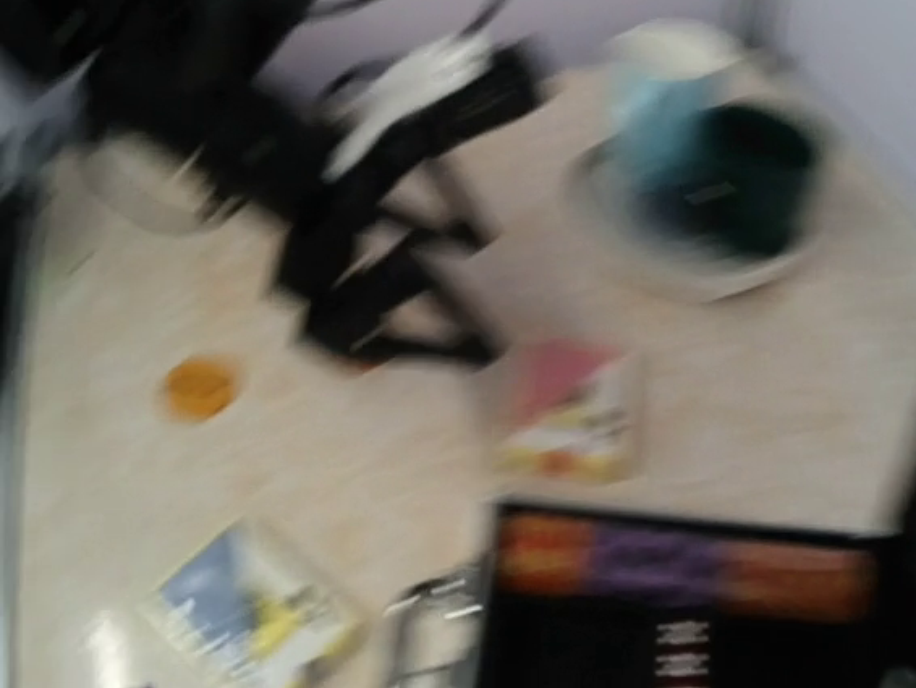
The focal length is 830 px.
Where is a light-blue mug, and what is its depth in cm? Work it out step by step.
Position in the image: (670, 63)
Edge pixels: (675, 20), (675, 183)
Size in the image = 183 - 20 = 163 px
True size: about 12.7 cm
Depth = focal length * true size / size in the image = 830 * 12.7 / 163 = 64.7 cm
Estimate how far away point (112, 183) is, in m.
0.637
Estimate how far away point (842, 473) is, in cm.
46.7
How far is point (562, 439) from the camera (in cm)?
45.4
